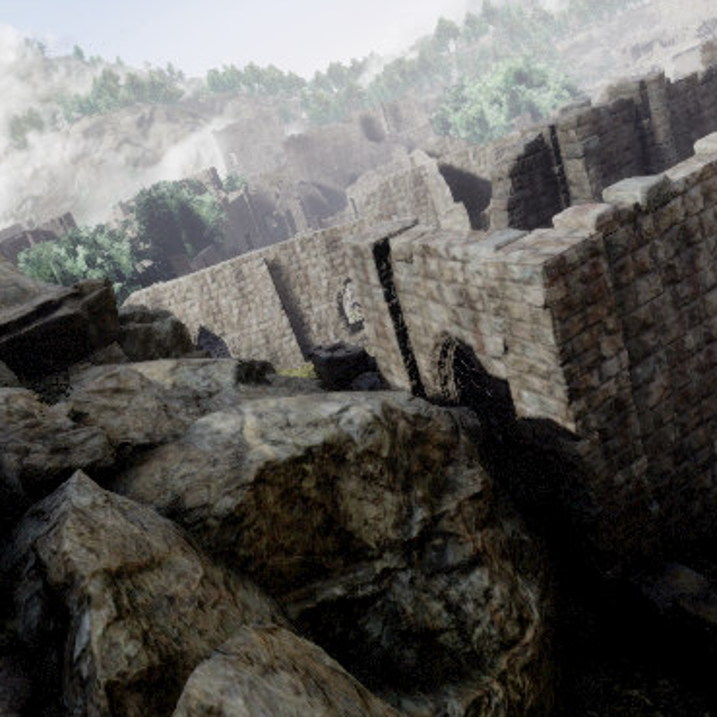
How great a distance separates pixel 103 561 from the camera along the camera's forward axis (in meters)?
5.00

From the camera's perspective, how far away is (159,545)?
5863 millimetres

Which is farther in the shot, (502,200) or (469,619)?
(502,200)

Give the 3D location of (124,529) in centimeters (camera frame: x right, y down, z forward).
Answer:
(-221, 161, 570)

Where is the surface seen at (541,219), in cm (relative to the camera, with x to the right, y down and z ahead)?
(614, -481, 2202)

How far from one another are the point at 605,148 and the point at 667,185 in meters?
13.6

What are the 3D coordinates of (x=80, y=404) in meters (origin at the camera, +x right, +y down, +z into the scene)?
(-4.05, 0.66, 8.62)

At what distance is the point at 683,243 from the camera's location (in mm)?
11152

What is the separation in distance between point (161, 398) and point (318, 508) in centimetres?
312

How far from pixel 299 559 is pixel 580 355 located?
5.46 meters

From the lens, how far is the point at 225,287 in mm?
31754

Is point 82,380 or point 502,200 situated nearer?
point 82,380

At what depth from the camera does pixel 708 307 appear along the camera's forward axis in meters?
11.8

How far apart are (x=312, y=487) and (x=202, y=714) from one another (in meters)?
4.10

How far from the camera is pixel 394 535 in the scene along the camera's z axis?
316 inches

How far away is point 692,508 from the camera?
1284cm

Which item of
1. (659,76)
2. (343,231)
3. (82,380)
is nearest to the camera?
(82,380)

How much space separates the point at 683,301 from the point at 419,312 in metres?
4.64

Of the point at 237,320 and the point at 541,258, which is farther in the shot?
the point at 237,320

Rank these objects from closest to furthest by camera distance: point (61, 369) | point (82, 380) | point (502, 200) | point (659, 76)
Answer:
1. point (82, 380)
2. point (61, 369)
3. point (502, 200)
4. point (659, 76)

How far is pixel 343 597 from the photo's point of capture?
7.21 meters

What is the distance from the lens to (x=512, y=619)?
7976 millimetres

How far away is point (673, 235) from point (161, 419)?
28.9 ft
